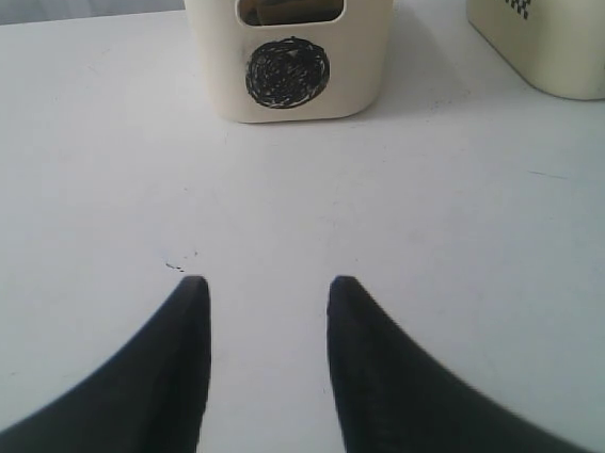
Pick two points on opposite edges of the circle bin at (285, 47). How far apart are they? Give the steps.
Real size ≈ 13.8 cm
Edges: (193, 31), (388, 31)
Apparent size = 388 − 193 = 195 px
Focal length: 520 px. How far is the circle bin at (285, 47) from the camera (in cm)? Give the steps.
Depth = focal length × real size ÷ apparent size = 520 × 13.8 ÷ 195 = 36.8 cm
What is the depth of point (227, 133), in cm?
42.2
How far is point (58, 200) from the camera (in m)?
0.36
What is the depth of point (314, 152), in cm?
39.1
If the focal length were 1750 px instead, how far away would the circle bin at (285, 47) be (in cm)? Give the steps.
Depth = focal length × real size ÷ apparent size = 1750 × 13.8 ÷ 195 = 123.8 cm
